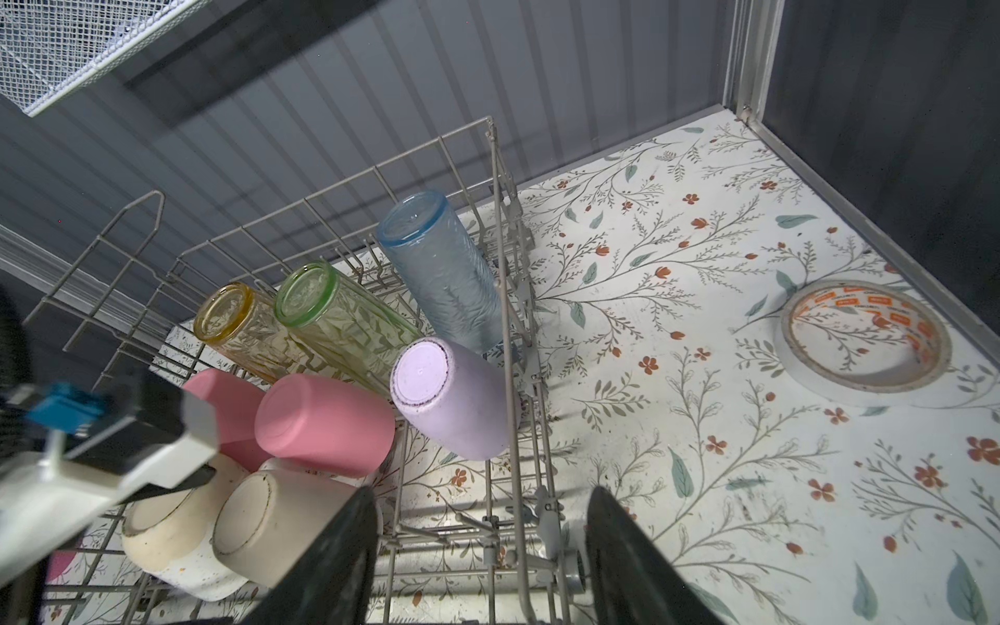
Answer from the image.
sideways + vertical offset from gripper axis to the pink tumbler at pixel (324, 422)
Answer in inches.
Left 4.8 inches and down 4.7 inches
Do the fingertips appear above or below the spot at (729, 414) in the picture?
Below
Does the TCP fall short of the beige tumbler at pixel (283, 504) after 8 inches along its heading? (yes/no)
No
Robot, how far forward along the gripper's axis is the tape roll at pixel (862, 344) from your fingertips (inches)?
About 6.6 inches
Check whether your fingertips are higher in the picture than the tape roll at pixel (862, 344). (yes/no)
No
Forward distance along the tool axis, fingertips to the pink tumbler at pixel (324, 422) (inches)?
About 6.0 inches
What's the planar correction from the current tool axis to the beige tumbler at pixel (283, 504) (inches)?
Left 5.2 inches and down 5.2 inches
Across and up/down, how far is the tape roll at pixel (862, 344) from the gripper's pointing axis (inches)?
Right 11.9 inches and down 2.5 inches
